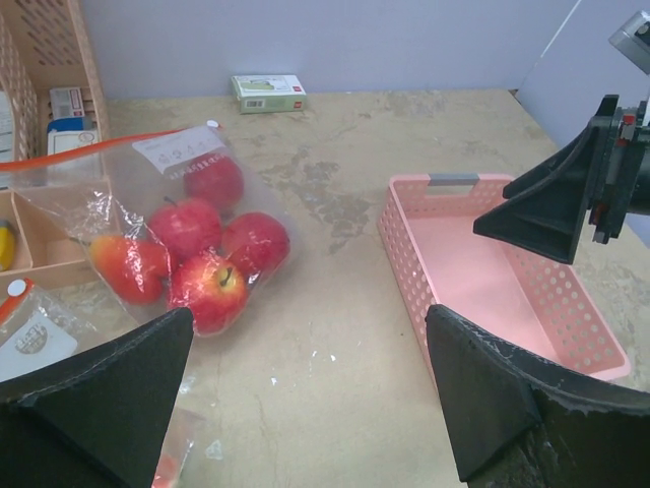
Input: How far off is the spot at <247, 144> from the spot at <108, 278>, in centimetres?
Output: 31.4
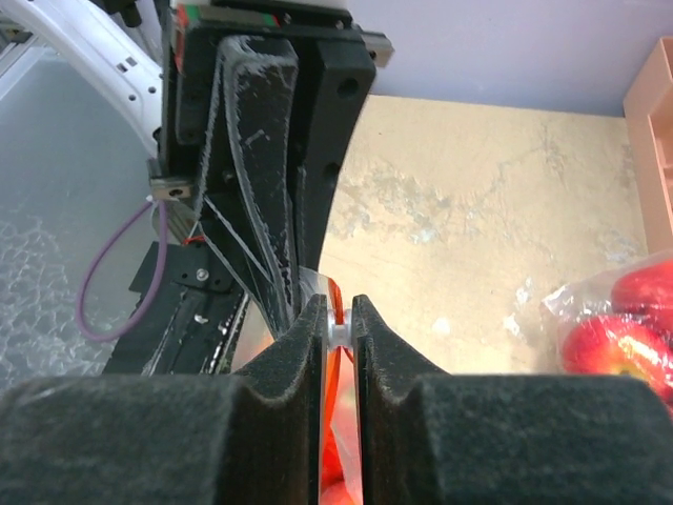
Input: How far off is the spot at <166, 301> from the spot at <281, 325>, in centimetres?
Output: 32.1
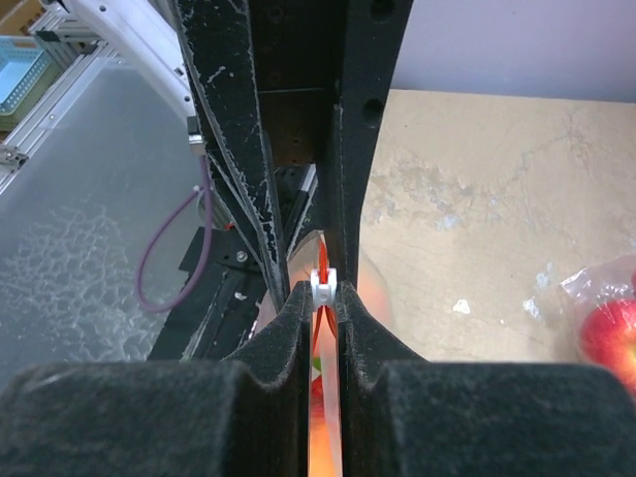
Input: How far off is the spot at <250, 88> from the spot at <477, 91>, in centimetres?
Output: 58.8
